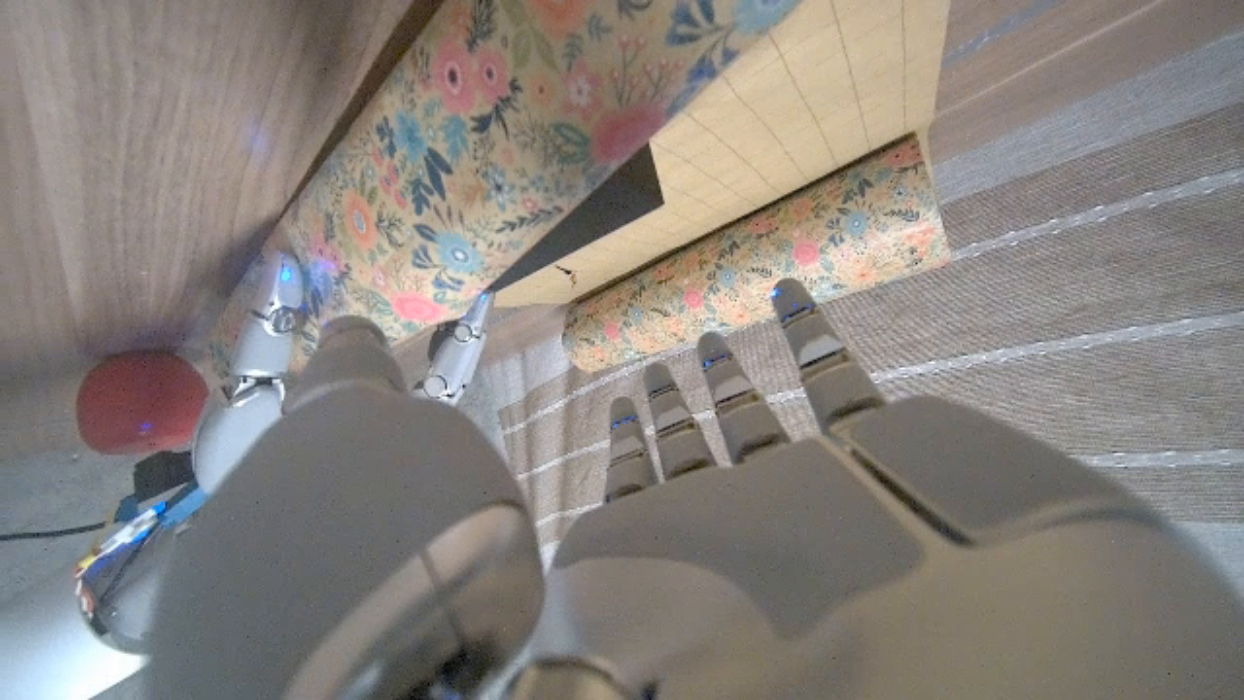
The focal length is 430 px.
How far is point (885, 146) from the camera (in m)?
0.364
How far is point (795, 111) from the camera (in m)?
0.270
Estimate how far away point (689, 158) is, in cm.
29.1
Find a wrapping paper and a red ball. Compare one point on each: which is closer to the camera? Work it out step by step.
Wrapping paper: at (844, 236), depth ≈ 38.9 cm
Red ball: at (144, 389), depth ≈ 35.2 cm
Comparison: 35.2 < 38.9
Answer: red ball
